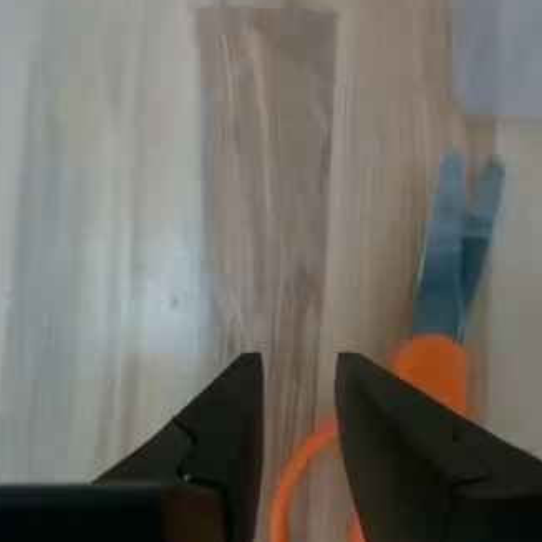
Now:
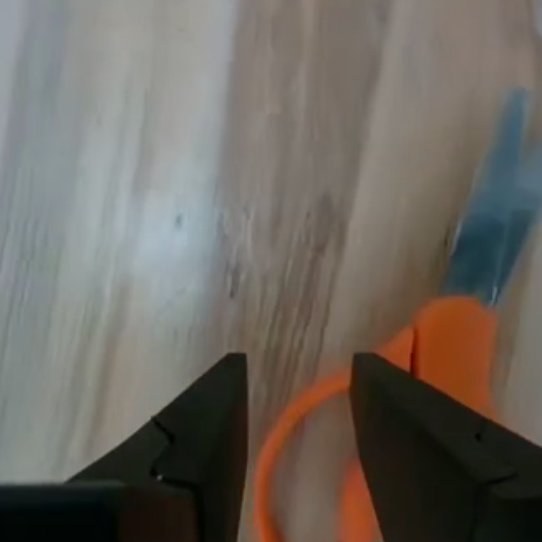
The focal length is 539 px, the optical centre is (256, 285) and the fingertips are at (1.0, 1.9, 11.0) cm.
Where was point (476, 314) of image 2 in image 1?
[447, 350]
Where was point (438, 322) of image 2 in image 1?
[414, 361]
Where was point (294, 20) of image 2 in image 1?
[253, 120]
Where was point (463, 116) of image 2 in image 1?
[408, 183]
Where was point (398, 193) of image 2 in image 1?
[362, 252]
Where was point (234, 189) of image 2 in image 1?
[220, 269]
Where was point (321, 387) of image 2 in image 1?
[320, 435]
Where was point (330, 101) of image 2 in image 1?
[292, 184]
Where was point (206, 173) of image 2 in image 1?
[193, 258]
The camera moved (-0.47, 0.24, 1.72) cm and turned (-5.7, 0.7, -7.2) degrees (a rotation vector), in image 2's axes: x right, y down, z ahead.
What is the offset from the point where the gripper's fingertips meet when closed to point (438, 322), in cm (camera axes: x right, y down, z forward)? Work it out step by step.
Same point in image 1: (414, 361)
Lens distortion: small
Corrected for the turn = (414, 361) rotated by (5.7, -0.7, 7.2) degrees = (398, 325)
Shift in x = 398 − 438 = -40 px
Pixels from centre = 398 − 256 = 142 px
Depth = (focal length × move right − pixels from centre × move ahead) ÷ shift = (539 × (-0.47) − 142 × 1.72) ÷ (-40) = (-253.33 − 244.24) ÷ (-40) = -497.57 ÷ (-40) = 12.4 cm
Right of the camera = (x − centre x) × depth ÷ focal length = (438 − 256) × 12.4 ÷ 539 = 4.2 cm
Down from the camera = (y − centre y) × depth ÷ focal length = (322 − 285) × 12.4 ÷ 539 = 0.9 cm
Offset = (right, down, depth) − fingertips = (4.2, 0.9, 12.4) − (1.0, 1.9, 11.0) = (3.2, -1.0, 1.4) cm
Between the fingers? no
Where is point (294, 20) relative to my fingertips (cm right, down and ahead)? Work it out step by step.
Same point in image 1: (253, 120)
Lens distortion: small
Corrected for the turn = (253, 120) rotated by (5.7, -0.7, 7.2) degrees = (271, 60)
Shift in y = 60 − 20 = 40 px
Pixels from centre = 60 − 285 = -225 px
Depth = (focal length × move down − pixels from centre × move ahead) ÷ shift = (539 × 0.24 − (-225) × 1.72) ÷ 40 = (129.36 − (-387)) ÷ 40 = 516.36 ÷ 40 = 12.9 cm
Right of the camera = (x − centre x) × depth ÷ focal length = (294 − 256) × 12.9 ÷ 539 = 0.9 cm
Down from the camera = (y − centre y) × depth ÷ focal length = (20 − 285) × 12.9 ÷ 539 = -6.3 cm
Offset = (right, down, depth) − fingertips = (0.9, -6.3, 12.9) − (1.0, 1.9, 11.0) = (-0.1, -8.2, 1.9) cm
Between the fingers? no
